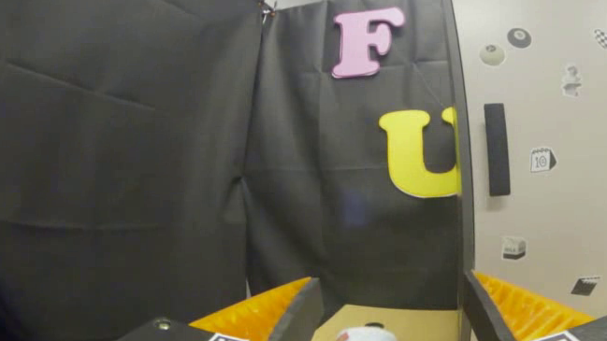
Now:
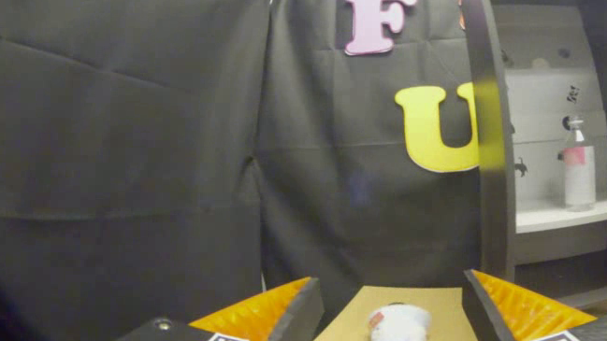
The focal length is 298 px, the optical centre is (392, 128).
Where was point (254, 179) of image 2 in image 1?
[241, 199]
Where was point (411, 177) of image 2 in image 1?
[393, 202]
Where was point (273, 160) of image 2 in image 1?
[260, 180]
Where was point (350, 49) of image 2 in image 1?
[336, 71]
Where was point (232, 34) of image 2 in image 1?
[222, 55]
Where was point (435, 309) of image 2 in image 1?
[406, 331]
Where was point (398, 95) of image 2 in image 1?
[383, 119]
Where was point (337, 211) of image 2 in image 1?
[320, 232]
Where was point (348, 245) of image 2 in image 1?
[330, 265]
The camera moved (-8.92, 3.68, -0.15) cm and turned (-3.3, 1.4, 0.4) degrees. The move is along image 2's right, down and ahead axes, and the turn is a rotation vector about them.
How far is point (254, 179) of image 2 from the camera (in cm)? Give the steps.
Match in image 1: (241, 199)
Lens distortion: too large to triangulate
Depth ≈ 113.0 cm
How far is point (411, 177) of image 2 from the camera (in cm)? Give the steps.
Match in image 1: (393, 202)
Lens distortion: too large to triangulate
Depth ≈ 105.5 cm
